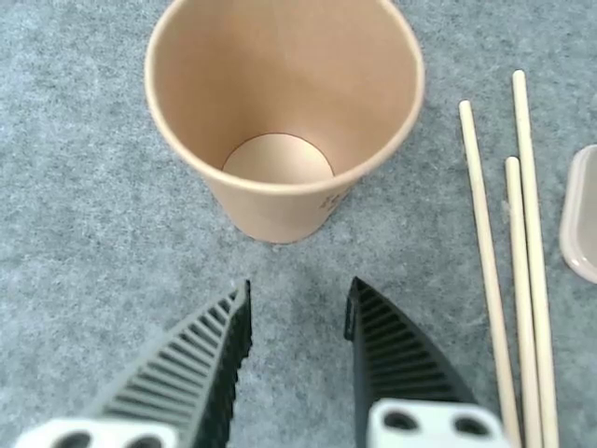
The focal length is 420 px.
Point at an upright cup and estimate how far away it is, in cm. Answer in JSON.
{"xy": [280, 121], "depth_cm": 19.2}
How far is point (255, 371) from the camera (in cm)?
17.5
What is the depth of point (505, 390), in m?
0.177
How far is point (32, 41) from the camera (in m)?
0.211
